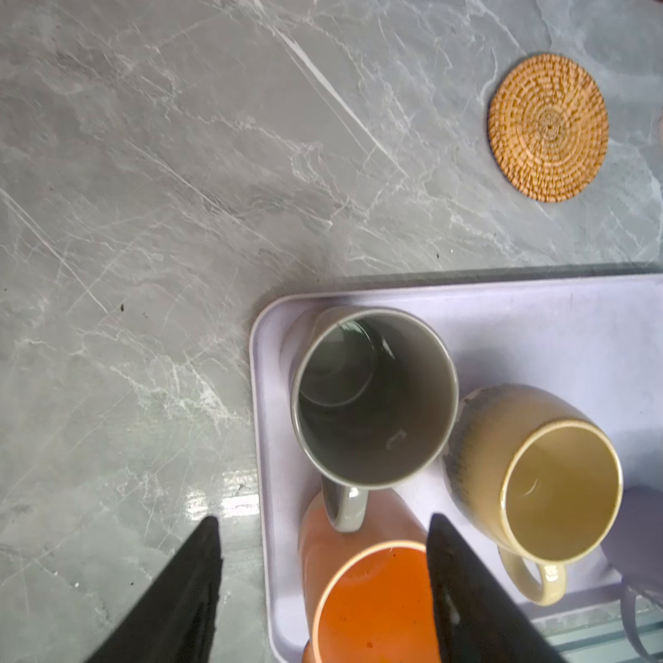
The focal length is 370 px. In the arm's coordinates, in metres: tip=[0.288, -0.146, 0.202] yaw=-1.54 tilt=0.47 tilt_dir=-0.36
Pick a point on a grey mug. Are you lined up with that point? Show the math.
Grey mug: pixel (373, 395)
Going straight down, the gripper lands at: (297, 441)
Error right in the image: about 0.064 m
Error up in the image: about -0.002 m
Image right, in the arm's axes = (cos(yaw), sin(yaw)) = (cos(-1.54), sin(-1.54)) = (0.031, -1.000)
Image up, in the arm's axes = (-sin(yaw), cos(yaw)) = (1.000, 0.031)
Move = error right * image right + error up * image up = 0.064 * (0.031, -1.000) + (-0.002) * (1.000, 0.031) = (0.000, -0.064) m
Goal = tip + move = (0.288, -0.146) + (0.000, -0.064) = (0.288, -0.210) m
Length of the move = sqrt(0.000^2 + (-0.064)^2) = 0.064 m
Lined up (within 0.02 m)? 0.064 >= 0.02, so no
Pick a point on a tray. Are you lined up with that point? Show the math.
Tray: pixel (583, 321)
Going straight down, the gripper lands at: (297, 441)
Error right in the image: about 0.258 m
Error up in the image: about 0.045 m
Image right, in the arm's axes = (cos(yaw), sin(yaw)) = (cos(-1.54), sin(-1.54)) = (0.031, -1.000)
Image up, in the arm's axes = (-sin(yaw), cos(yaw)) = (1.000, 0.031)
Move = error right * image right + error up * image up = 0.258 * (0.031, -1.000) + 0.045 * (1.000, 0.031) = (0.053, -0.257) m
Goal = tip + move = (0.288, -0.146) + (0.053, -0.257) = (0.341, -0.403) m
Length of the move = sqrt(0.053^2 + (-0.257)^2) = 0.262 m
Lined up (within 0.02 m)? 0.262 >= 0.02, so no
